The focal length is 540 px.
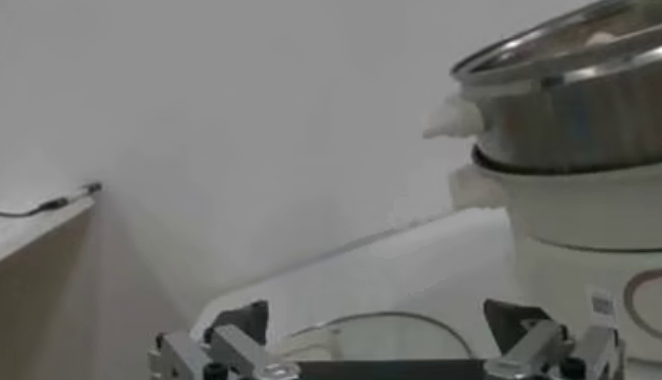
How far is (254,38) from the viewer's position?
0.716 meters

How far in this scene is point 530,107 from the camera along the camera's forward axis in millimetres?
323

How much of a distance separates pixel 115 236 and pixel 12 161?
0.177m

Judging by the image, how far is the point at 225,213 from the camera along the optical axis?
2.560 ft

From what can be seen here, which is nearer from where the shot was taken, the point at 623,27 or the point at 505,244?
the point at 623,27

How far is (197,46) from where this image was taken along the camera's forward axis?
0.723 meters

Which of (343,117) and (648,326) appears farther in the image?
(343,117)

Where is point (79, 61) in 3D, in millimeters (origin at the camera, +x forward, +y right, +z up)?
(735, -340, 174)

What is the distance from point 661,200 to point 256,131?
0.545m

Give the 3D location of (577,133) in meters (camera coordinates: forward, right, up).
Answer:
(0.305, 0.143, 0.033)

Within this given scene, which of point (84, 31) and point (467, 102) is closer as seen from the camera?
point (467, 102)

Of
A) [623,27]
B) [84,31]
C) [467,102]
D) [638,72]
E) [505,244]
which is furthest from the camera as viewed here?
[84,31]

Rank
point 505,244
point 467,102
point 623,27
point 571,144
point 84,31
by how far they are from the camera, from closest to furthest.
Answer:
point 571,144 < point 467,102 < point 623,27 < point 505,244 < point 84,31

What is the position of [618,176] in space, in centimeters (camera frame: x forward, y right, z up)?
(29.6, 16.2, 0.8)

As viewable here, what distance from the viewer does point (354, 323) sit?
56.1 centimetres

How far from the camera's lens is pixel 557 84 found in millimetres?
301

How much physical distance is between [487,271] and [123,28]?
557 mm

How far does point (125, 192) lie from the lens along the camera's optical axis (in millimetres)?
779

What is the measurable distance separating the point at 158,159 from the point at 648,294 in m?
0.632

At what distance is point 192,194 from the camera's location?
77.5cm

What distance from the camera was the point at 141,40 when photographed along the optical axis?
72.4 cm

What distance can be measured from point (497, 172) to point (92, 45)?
0.592 meters

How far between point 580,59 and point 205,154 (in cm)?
56.6
